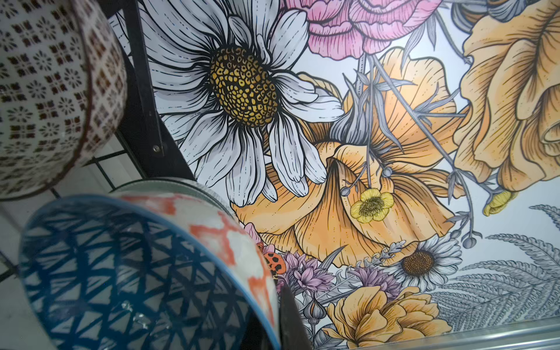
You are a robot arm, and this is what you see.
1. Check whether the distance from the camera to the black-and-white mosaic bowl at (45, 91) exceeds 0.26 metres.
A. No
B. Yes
A. No
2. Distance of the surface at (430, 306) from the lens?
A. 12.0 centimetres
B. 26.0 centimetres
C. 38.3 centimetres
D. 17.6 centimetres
C. 38.3 centimetres
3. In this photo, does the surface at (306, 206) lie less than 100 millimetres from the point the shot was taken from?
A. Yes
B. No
B. No
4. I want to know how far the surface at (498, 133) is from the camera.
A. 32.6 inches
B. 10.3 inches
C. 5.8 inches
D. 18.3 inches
B. 10.3 inches
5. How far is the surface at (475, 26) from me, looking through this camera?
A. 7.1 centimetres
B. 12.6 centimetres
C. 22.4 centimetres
C. 22.4 centimetres
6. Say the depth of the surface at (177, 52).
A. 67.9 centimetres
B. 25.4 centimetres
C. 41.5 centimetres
B. 25.4 centimetres
